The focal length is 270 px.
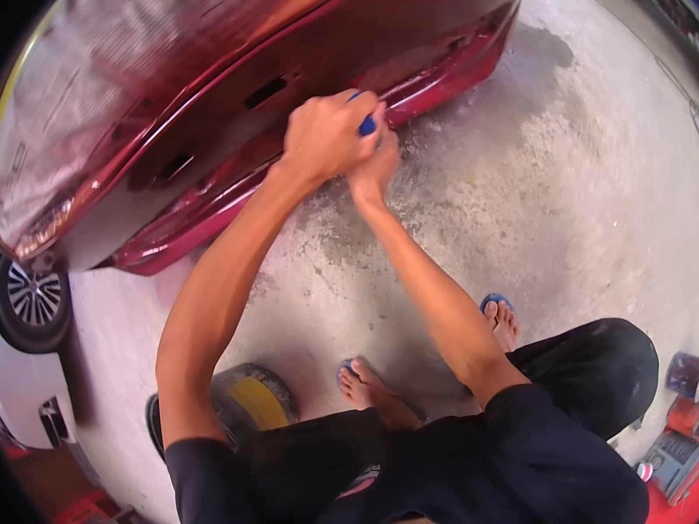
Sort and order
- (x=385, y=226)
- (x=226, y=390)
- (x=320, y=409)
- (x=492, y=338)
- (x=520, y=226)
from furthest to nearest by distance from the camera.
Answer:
1. (x=320, y=409)
2. (x=520, y=226)
3. (x=226, y=390)
4. (x=385, y=226)
5. (x=492, y=338)

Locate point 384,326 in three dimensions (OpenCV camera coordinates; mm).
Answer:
(83, 155, 638)

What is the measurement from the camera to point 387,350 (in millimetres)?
633

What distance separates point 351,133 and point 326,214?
16.79 inches

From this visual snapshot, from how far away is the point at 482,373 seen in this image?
0.263 metres

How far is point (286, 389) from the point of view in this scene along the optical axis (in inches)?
25.82

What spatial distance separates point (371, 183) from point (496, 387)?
29.7cm

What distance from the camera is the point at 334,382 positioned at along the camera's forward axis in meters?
0.665

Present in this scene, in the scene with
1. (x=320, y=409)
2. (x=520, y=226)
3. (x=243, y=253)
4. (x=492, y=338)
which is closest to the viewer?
(x=243, y=253)

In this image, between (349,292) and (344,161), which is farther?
(349,292)

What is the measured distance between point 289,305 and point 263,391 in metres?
0.234

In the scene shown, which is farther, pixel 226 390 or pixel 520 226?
pixel 520 226

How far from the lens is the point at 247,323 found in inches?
28.01

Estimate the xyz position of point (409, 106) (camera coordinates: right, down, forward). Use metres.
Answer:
(0.105, -0.287, 0.427)

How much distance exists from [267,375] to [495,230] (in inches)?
27.28

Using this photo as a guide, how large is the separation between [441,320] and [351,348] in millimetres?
376

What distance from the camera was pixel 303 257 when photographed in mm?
681

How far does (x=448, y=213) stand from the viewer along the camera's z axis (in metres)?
0.609

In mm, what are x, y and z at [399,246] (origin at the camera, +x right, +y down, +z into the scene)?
(64, -21, 345)

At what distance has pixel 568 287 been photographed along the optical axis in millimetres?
543

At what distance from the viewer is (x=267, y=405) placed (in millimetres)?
534

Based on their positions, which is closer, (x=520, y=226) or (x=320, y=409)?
(x=520, y=226)

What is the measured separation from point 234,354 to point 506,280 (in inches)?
30.63
